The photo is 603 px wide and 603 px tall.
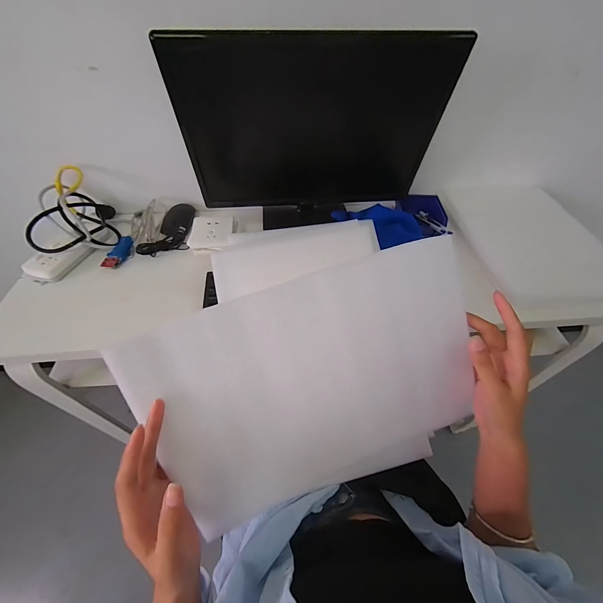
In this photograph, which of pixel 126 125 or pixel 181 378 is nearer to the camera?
pixel 181 378

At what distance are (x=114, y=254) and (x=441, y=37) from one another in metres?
0.677

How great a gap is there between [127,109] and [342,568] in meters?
0.910

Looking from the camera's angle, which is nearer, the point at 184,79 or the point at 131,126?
the point at 184,79

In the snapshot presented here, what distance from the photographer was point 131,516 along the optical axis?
24.9cm

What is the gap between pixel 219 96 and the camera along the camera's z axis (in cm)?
53.8

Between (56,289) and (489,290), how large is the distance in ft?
2.792

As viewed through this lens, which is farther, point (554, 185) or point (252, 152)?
point (554, 185)

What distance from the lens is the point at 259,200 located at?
2.167 ft

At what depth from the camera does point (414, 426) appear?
38.6 cm

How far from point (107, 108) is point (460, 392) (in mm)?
865

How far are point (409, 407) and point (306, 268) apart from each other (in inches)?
10.34

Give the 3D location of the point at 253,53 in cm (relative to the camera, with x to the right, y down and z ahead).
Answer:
(-8.4, -43.7, 51.0)

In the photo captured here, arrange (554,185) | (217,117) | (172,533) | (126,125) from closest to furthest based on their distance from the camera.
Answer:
(172,533) < (217,117) < (126,125) < (554,185)

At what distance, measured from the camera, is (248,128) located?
1.903ft

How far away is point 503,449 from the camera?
0.321 meters

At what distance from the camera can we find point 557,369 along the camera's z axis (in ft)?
2.154

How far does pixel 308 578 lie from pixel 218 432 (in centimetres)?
21.9

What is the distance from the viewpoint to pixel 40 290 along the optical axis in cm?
55.1

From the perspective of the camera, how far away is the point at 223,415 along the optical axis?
1.002 ft

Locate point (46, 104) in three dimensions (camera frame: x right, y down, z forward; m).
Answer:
(-0.536, -0.415, 0.608)

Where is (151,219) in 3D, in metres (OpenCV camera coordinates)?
(-0.356, -0.194, 0.687)

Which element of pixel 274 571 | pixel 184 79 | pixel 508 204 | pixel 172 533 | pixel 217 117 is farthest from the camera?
pixel 508 204
